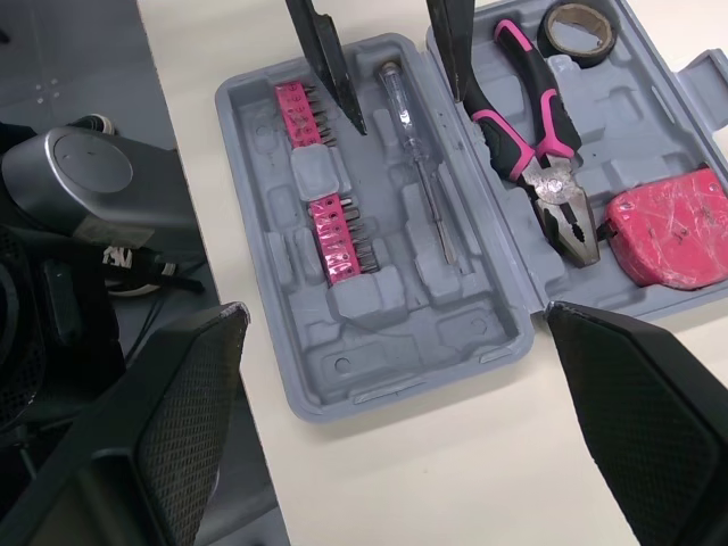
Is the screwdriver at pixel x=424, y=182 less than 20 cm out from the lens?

no

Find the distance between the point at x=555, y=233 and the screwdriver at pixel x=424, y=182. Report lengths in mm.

72 mm

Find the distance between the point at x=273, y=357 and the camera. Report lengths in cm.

22.7 cm

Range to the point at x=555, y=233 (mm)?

227 mm

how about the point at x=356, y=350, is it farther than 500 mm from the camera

no

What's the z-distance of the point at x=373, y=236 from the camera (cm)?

23.5 cm

